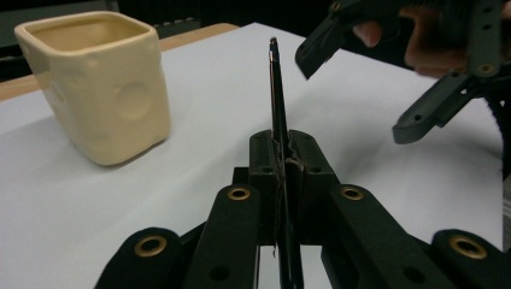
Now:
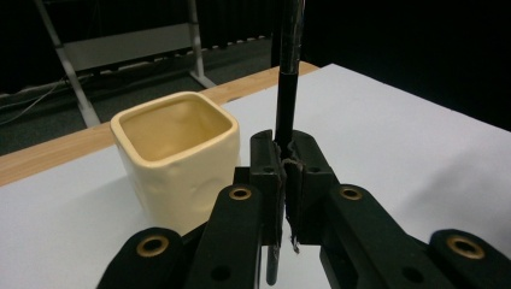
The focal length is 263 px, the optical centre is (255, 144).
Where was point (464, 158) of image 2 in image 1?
[364, 84]
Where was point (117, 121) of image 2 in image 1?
[23, 28]
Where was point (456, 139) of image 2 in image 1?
[358, 72]
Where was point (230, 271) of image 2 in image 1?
on the gripper
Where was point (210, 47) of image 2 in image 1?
hidden
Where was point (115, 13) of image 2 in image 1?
out of view
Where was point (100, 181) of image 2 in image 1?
[14, 124]
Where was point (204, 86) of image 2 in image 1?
hidden
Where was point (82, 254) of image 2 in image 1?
[0, 184]
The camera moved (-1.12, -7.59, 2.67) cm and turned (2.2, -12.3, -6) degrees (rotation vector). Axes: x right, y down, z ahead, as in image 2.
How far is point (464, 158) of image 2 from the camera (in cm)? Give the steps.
Match in image 1: (364, 84)
Lens distortion: small
Without the rotation = (364, 84) rotated by (-2.2, 12.3, 6) degrees = (443, 104)
Disparity in y = 104 - 158 = -54 px
Pixels from centre = 104 - 144 = -40 px
Depth = (focal length * move down - pixels from centre * move ahead) / disparity = (263 * (-7.59) - (-40) * 2.67) / (-54) = (-1996.17 - (-106.8)) / (-54) = -1889.37 / (-54) = 35.0 cm
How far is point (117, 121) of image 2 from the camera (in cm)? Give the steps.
Match in image 1: (23, 28)
Lens distortion: small
Without the rotation = (23, 28) rotated by (-2.2, 12.3, 6) degrees = (121, 37)
Disparity in y = 37 - 121 = -84 px
Pixels from centre = 37 - 144 = -107 px
Depth = (focal length * move down - pixels from centre * move ahead) / disparity = (263 * (-7.59) - (-107) * 2.67) / (-84) = (-1996.17 - (-285.69)) / (-84) = -1710.48 / (-84) = 20.4 cm
